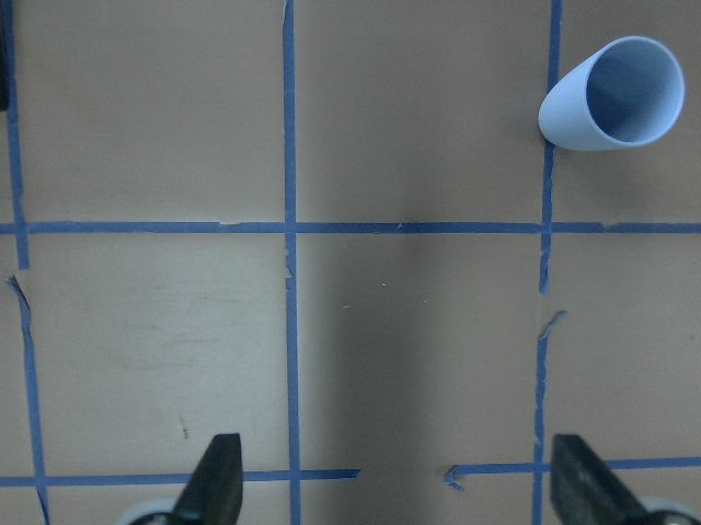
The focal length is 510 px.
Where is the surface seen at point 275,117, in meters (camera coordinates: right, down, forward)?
(-0.075, -0.136, 0.477)

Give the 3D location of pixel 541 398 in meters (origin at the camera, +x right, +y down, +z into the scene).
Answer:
(0.185, 0.136, 0.503)

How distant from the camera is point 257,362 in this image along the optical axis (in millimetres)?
495

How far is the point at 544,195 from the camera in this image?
19.19 inches

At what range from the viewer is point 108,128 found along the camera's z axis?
475 millimetres

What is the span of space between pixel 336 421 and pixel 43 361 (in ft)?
0.957

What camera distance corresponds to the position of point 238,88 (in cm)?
47.4

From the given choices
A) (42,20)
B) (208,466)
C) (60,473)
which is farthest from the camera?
(60,473)

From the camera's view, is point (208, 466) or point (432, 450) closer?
point (208, 466)

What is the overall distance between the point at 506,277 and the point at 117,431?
1.346 feet

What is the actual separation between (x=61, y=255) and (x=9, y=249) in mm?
50

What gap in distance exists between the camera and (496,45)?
1.560ft

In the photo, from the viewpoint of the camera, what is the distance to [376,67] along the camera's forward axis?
0.475m

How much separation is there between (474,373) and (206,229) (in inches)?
11.67

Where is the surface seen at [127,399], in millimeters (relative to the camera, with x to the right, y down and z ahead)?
(-223, 136, 496)

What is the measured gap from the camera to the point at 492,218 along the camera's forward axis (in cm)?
48.8

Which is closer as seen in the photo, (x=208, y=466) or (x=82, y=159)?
(x=208, y=466)

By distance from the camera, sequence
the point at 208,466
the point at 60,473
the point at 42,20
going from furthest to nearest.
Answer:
the point at 60,473
the point at 42,20
the point at 208,466

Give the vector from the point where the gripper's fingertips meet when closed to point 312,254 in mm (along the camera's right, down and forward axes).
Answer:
(-53, -65, 327)

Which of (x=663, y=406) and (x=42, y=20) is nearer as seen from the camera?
(x=42, y=20)

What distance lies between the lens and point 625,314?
1.633 feet

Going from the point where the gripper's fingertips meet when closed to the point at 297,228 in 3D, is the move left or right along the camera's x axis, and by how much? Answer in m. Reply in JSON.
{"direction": "left", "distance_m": 0.067}

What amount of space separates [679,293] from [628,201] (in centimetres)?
10.5

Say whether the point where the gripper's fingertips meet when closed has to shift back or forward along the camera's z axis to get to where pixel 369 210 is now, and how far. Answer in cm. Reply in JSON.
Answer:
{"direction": "forward", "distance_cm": 32.5}

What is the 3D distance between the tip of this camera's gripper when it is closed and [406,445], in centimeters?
36.8

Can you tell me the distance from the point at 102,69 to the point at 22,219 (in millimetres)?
161

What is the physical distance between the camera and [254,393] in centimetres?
49.7
